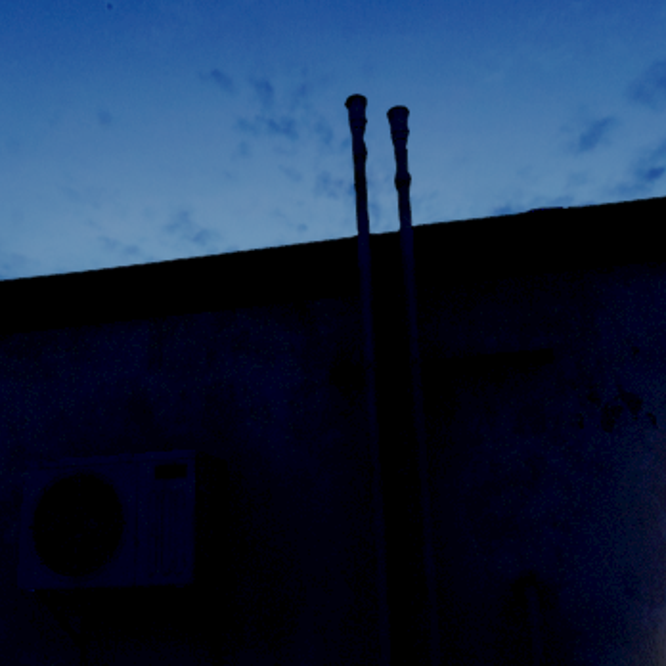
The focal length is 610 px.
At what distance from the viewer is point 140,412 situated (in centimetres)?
302

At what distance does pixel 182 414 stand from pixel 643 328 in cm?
215

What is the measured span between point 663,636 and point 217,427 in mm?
2107

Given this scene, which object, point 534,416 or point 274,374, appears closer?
point 534,416

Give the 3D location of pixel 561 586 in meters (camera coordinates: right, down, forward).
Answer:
(0.95, 1.05, 2.39)

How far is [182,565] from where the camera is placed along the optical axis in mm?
2302

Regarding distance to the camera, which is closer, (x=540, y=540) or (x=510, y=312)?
(x=540, y=540)

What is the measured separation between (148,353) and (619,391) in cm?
222

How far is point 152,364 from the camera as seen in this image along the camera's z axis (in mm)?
3091

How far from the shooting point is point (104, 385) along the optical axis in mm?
3104

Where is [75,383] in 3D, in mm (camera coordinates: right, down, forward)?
(-1318, 275, 3140)

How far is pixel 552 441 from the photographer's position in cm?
260

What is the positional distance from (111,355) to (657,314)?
2.59 m

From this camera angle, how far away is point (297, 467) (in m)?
2.77

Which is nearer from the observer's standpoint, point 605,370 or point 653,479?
point 653,479

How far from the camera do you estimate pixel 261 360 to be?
2985 mm

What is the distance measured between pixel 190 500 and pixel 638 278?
7.08ft

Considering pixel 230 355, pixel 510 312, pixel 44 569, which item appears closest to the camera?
pixel 44 569

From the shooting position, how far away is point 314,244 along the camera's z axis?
120 inches

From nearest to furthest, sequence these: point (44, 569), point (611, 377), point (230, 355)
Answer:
point (44, 569)
point (611, 377)
point (230, 355)

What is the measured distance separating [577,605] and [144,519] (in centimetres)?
180

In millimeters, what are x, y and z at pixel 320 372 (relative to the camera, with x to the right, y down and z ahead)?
(-58, 200, 2906)

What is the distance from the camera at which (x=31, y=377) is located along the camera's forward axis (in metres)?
3.20
